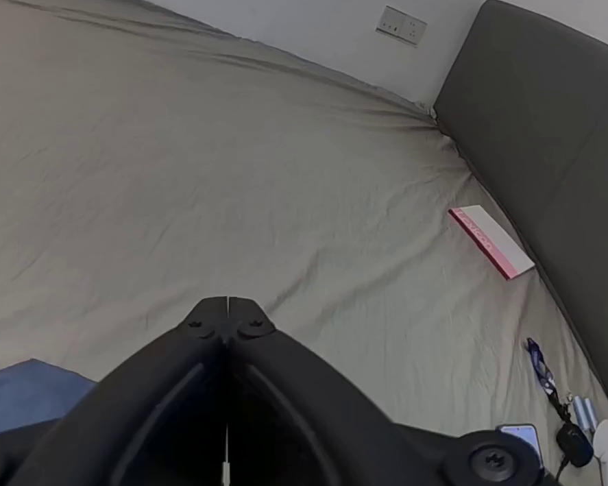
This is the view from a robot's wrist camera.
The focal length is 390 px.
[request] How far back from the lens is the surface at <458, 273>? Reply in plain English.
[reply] The surface at <458, 273> has a depth from the camera of 69.9 cm.
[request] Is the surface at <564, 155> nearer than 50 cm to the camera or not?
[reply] Nope.
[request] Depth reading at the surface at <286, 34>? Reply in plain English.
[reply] Along the camera's viewing axis, the surface at <286, 34> is 122.8 cm out.
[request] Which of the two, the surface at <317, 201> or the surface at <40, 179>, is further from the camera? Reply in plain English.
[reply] Of the pair the surface at <317, 201> and the surface at <40, 179>, the one farther out is the surface at <317, 201>.
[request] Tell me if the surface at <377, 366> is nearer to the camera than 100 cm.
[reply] Yep.
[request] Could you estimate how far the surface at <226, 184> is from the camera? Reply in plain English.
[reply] The distance from the camera to the surface at <226, 184> is 60.0 cm.
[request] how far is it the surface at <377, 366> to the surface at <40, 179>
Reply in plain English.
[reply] The surface at <40, 179> lies at a distance from the surface at <377, 366> of about 49.4 cm.
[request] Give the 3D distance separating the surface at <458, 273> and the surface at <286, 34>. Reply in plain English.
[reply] As the crow flies, the surface at <458, 273> to the surface at <286, 34> is 100.6 cm.
